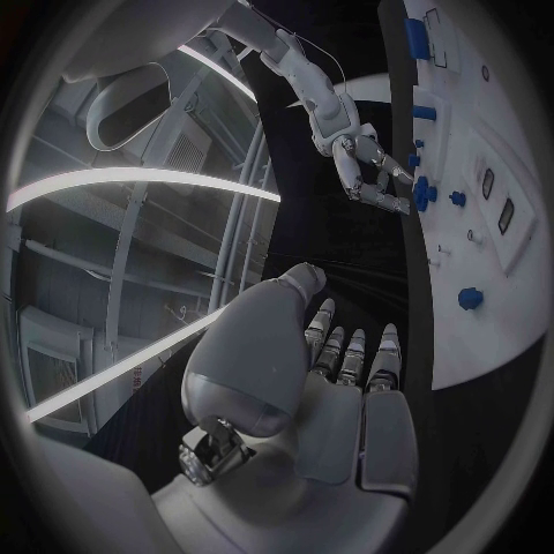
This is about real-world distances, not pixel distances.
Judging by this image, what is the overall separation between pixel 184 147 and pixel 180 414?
2.699 m

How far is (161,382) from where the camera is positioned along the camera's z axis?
67.2 cm

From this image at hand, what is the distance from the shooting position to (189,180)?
129.7 cm

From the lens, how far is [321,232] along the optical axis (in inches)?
53.42

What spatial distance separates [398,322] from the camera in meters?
0.768

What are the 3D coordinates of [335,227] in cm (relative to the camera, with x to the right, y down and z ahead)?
(48.4, -34.8, 129.9)

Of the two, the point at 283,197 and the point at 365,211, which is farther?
the point at 283,197

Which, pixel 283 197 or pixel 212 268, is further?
pixel 212 268

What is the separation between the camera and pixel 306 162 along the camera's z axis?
136.6 centimetres

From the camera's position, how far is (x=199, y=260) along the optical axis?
204.9 centimetres

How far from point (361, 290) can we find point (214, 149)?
2.925 m

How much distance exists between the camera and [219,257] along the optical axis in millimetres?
2161

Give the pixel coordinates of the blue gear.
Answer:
(424, 192)

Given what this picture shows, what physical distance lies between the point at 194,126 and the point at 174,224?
4.640ft

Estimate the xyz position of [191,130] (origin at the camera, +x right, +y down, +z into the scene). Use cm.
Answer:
(-143.6, -190.5, 189.6)

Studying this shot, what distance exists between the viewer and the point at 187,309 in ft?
7.535

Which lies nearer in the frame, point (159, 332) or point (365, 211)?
point (365, 211)

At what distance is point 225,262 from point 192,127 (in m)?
1.931
